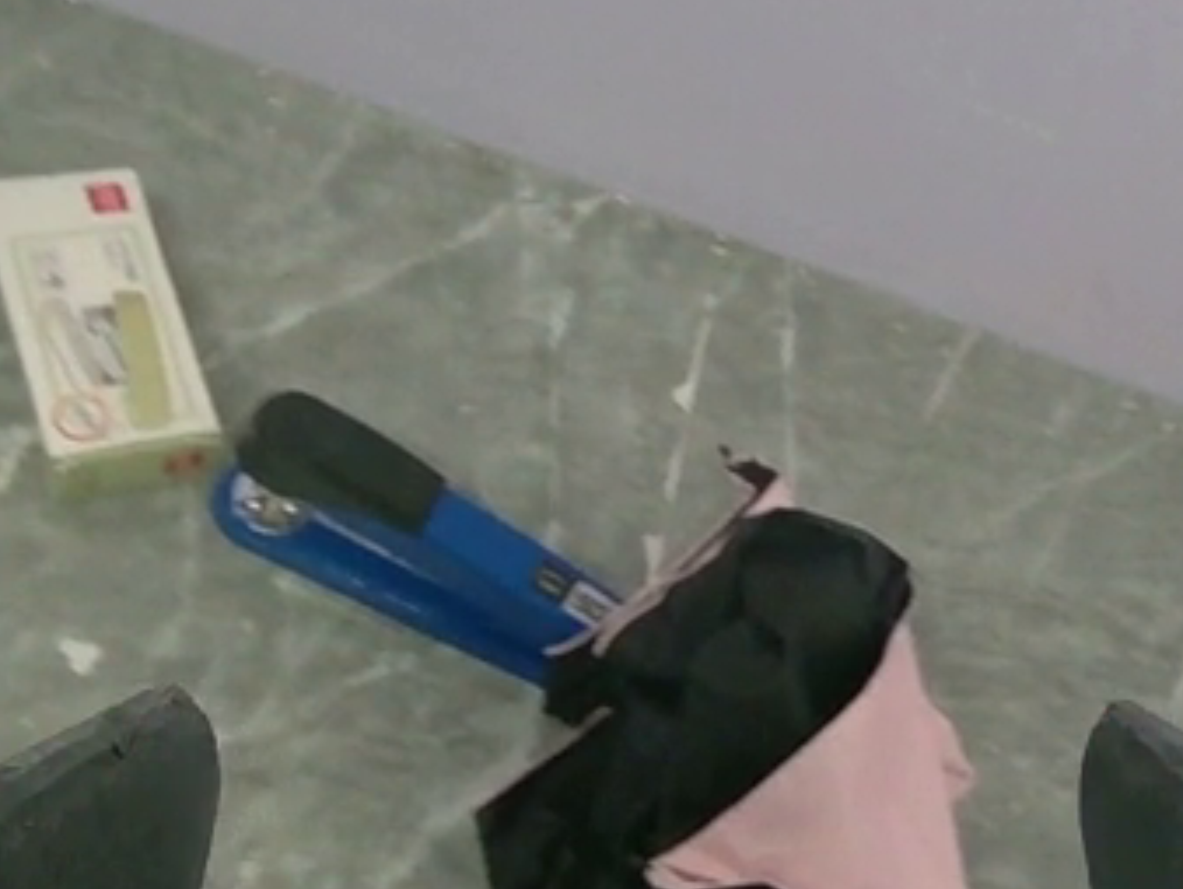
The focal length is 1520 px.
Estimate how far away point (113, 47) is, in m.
0.604
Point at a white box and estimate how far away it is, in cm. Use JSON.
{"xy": [75, 257], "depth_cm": 51.1}
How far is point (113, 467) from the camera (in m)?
0.493
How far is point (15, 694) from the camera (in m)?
0.474
